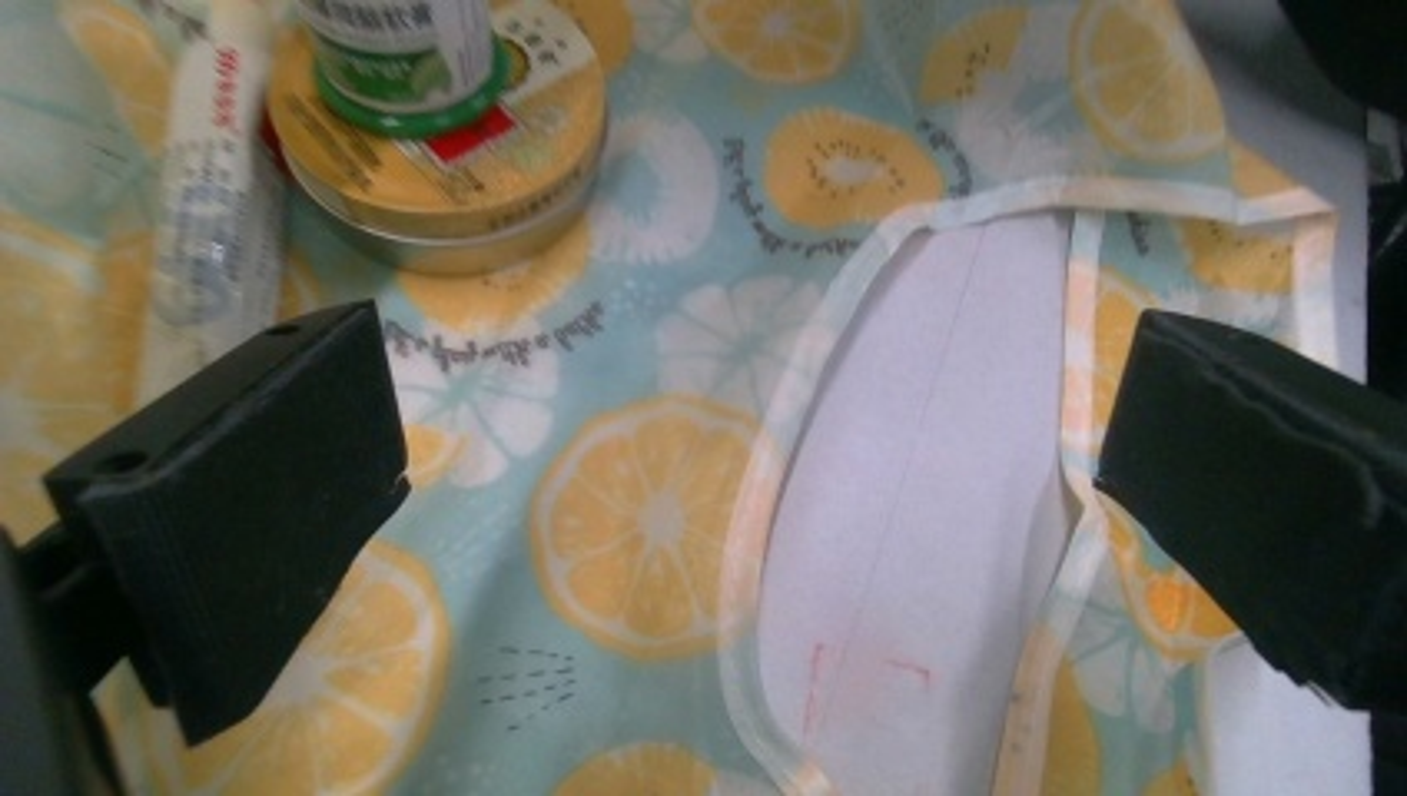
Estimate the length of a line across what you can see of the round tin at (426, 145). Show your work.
Actual size ≈ 6.4 cm
Endpoints: (290, 164), (605, 122)
Apparent size = √((605 − 290)² + (164 − 122)²) = 318 px
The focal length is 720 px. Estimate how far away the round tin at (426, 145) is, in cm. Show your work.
Distance = focal length × actual size / apparent size = 720 × 6.4 / 318 = 14.5 cm
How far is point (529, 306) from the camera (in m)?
0.16
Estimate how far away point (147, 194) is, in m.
0.15
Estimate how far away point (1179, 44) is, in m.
0.17
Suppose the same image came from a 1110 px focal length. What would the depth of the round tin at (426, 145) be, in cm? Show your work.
Distance = focal length × actual size / apparent size = 1110 × 6.4 / 318 = 22.3 cm
